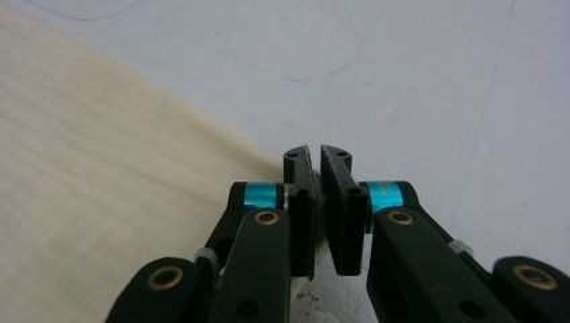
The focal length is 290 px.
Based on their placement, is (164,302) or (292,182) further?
(292,182)

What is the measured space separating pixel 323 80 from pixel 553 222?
0.115 m

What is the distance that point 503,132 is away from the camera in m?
0.139

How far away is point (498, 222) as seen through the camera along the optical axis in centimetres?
11.6

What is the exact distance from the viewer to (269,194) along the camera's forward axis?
8.3 cm

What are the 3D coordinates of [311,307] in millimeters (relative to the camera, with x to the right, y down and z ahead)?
(9, 49, 98)

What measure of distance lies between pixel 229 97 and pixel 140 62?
0.176 feet

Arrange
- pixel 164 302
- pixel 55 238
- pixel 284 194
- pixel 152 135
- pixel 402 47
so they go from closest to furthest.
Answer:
1. pixel 164 302
2. pixel 284 194
3. pixel 55 238
4. pixel 152 135
5. pixel 402 47

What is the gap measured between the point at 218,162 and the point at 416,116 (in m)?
0.096

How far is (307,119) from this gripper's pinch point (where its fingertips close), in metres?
0.038

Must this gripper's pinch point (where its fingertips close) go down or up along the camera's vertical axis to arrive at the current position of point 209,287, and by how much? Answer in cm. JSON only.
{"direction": "down", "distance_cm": 1.7}

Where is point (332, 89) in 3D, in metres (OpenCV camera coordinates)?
(0.025, -0.037, 0.147)

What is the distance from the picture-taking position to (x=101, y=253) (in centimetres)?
10.4

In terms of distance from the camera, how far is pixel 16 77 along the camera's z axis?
0.143 m

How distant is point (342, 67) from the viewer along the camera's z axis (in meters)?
0.155

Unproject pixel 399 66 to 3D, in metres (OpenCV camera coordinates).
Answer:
(0.063, -0.052, 0.158)

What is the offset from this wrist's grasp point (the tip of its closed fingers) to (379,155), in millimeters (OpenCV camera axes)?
(33, -11, 17)

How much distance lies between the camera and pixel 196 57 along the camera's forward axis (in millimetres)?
155

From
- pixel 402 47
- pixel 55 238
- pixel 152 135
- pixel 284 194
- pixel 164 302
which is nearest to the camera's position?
pixel 164 302

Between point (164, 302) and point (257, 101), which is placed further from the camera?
point (257, 101)

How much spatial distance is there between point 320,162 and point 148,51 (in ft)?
0.385

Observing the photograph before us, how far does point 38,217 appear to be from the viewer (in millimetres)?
109

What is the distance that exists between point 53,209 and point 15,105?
62 mm

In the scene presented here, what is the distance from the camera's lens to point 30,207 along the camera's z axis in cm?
11.1

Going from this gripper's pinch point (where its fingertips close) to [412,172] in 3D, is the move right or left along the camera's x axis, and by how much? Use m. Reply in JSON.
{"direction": "right", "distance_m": 0.046}

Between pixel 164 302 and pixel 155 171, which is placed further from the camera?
pixel 155 171

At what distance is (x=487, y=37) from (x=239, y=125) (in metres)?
0.159
